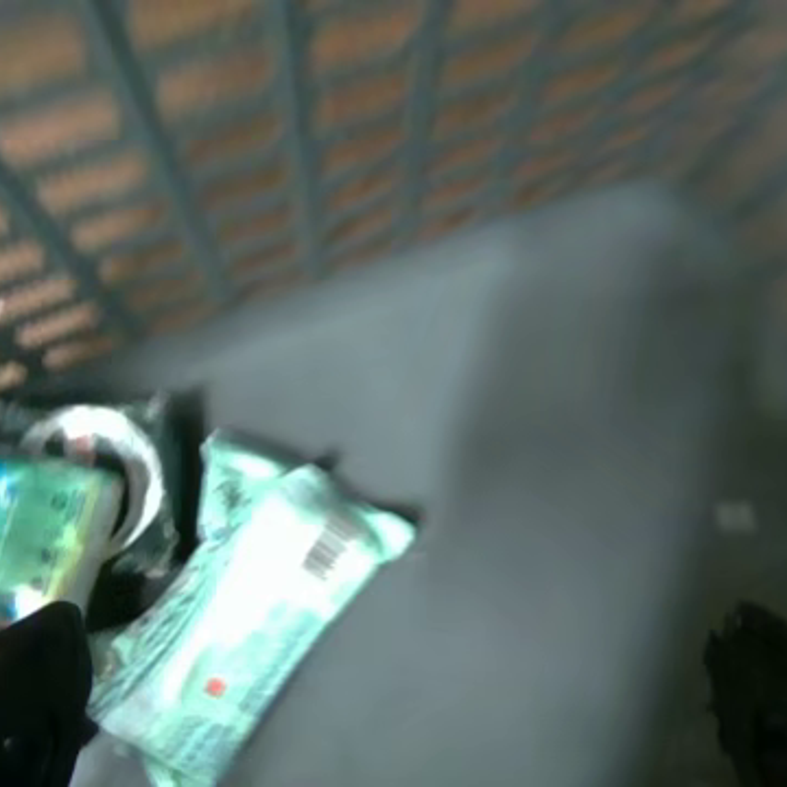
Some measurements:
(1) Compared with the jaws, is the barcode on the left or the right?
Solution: left
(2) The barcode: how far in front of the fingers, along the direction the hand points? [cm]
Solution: 13.9 cm
